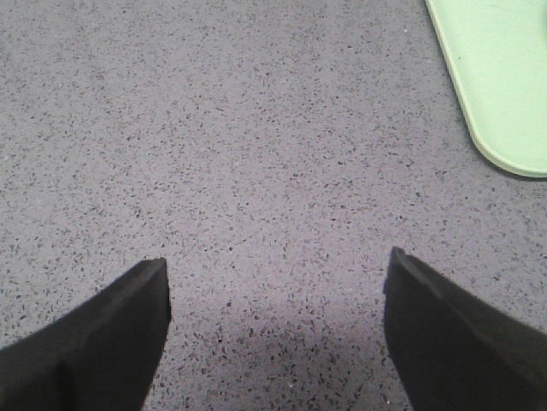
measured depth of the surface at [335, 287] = 9.2 in
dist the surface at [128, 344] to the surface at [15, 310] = 7.4 in
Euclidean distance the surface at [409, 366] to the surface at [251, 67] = 10.9 in
